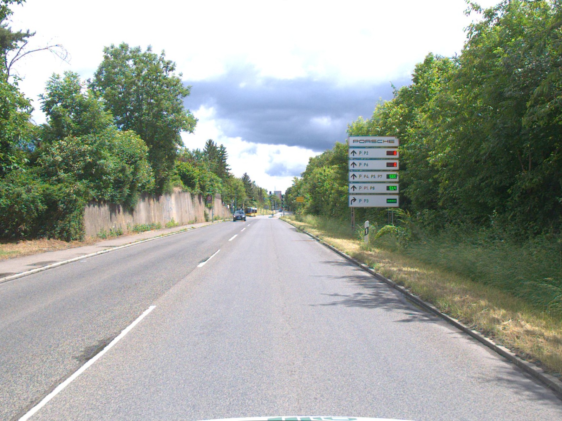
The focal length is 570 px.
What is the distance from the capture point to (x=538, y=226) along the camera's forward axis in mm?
15918

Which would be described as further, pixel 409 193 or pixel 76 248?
pixel 409 193

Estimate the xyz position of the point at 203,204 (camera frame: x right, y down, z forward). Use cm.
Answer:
(-1011, -71, 7425)

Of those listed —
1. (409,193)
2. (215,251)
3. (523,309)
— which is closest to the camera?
(523,309)

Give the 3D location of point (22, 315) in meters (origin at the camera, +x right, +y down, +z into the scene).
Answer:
(-4.00, 1.56, 8.80)

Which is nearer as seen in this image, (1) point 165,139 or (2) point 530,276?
(2) point 530,276

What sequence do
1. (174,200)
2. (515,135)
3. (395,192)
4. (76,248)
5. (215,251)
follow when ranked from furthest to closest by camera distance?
(174,200)
(395,192)
(76,248)
(215,251)
(515,135)

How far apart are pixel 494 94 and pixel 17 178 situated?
17689 millimetres

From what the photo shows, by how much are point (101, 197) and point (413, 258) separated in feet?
56.6

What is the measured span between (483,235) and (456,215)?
431cm

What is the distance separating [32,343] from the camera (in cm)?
693

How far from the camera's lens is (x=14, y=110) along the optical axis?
2174cm

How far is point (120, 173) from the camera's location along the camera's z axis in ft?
99.9

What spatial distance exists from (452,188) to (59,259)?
540 inches

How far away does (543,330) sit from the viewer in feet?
22.2

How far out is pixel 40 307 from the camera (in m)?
9.39

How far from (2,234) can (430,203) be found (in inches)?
702

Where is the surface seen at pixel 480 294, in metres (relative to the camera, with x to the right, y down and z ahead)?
(3.48, 1.39, 9.89)

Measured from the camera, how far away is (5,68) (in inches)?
887

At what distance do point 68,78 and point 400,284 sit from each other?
2045 centimetres

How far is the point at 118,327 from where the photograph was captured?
7.52 metres

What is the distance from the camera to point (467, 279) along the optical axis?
11853 millimetres

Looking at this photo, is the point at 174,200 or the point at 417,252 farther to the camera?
the point at 174,200
